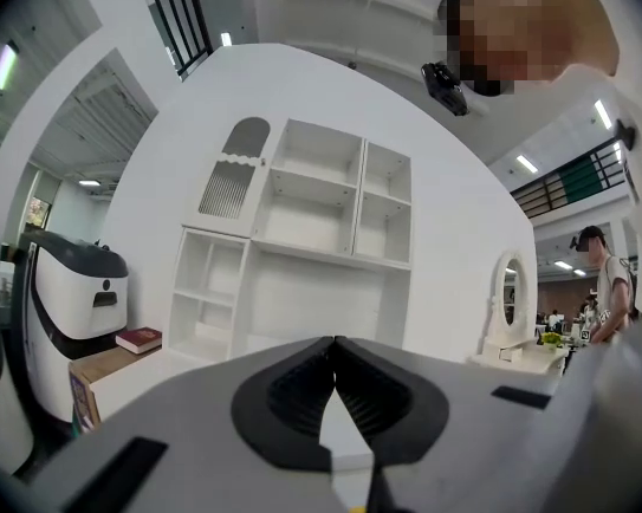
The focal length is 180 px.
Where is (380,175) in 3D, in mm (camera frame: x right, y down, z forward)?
(377, -523, 1049)

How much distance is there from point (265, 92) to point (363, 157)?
110.5cm

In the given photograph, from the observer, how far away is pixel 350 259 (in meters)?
0.718

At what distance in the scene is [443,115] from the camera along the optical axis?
3.261 meters

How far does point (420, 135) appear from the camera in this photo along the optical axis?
117.2cm

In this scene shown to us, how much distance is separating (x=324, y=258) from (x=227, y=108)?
1.399 m

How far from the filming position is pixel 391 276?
2.984 feet

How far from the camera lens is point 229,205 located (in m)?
0.648

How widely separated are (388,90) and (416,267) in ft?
5.478

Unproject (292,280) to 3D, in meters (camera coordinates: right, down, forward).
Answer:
(-0.151, 0.129, 0.939)

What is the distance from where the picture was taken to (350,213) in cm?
78.5

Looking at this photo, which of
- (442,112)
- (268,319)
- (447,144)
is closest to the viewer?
(268,319)

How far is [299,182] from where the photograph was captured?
2.599 feet

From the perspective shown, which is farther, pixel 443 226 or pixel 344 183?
pixel 443 226

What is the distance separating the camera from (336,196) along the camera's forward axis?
86.6 cm

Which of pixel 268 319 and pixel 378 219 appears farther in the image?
pixel 378 219

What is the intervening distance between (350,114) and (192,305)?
1595 mm

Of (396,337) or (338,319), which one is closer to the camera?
(396,337)

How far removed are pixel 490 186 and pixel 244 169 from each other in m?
2.021

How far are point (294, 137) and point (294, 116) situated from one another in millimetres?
399

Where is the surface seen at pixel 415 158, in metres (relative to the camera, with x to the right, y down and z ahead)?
(0.694, -0.724, 1.116)

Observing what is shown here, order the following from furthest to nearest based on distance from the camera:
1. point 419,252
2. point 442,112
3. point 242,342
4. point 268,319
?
point 442,112, point 419,252, point 268,319, point 242,342

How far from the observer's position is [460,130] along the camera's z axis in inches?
133.37
